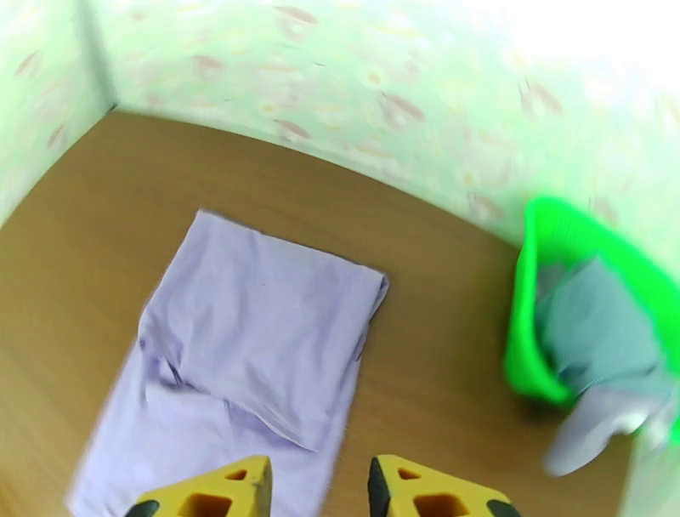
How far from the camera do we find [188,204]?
0.435m

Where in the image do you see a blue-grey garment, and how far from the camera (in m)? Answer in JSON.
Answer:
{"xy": [595, 332], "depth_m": 0.253}

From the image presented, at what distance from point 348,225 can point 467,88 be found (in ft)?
0.768

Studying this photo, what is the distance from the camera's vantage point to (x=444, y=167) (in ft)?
1.566

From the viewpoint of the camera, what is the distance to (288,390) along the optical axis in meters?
0.335

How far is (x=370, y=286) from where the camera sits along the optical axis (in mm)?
400

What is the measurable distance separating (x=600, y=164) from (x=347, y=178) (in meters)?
0.357

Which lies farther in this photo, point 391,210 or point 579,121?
point 391,210

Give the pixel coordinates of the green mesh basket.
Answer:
(528, 341)

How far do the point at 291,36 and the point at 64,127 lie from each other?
52.3 cm

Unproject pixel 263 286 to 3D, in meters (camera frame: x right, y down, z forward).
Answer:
(-0.075, 0.005, 0.387)

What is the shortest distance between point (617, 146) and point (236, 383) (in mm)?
524

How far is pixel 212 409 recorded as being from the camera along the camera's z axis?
0.317m

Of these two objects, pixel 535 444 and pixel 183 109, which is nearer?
pixel 535 444

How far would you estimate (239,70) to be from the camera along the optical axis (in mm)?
477

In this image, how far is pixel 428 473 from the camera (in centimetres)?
7.6

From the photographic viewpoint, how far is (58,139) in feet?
1.720

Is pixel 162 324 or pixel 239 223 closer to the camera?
pixel 162 324

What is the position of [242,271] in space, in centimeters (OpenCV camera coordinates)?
(-10.0, -1.2, 39.4)

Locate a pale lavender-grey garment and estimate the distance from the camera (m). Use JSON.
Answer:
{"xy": [595, 429], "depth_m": 0.222}
